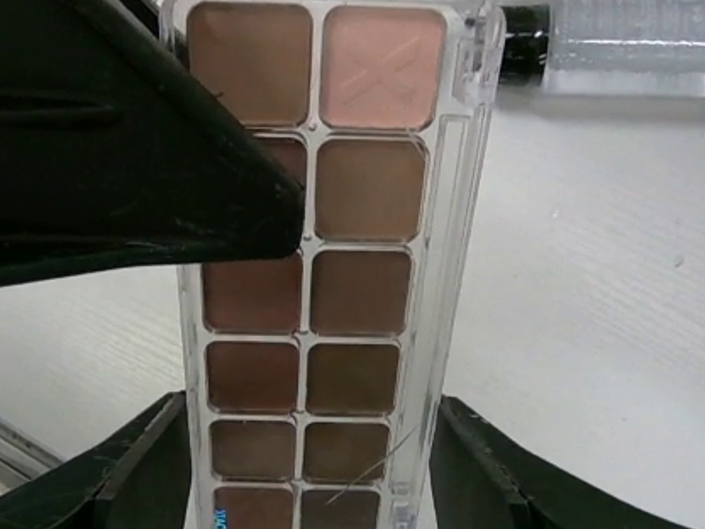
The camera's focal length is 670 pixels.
1. The spot at x=24, y=353 closer than the spot at x=377, y=278? Write 1 for yes and 0 for no.
0
2. The spot at x=590, y=131 closer than the spot at x=263, y=436? Write 1 for yes and 0 for no.
0
3. The spot at x=502, y=502 closer than the spot at x=414, y=268? Write 1 for yes and 0 for no.
1
4. How far into the scene is the spot at x=319, y=192, counting from the camera? (in inches) Digits only.
4.6
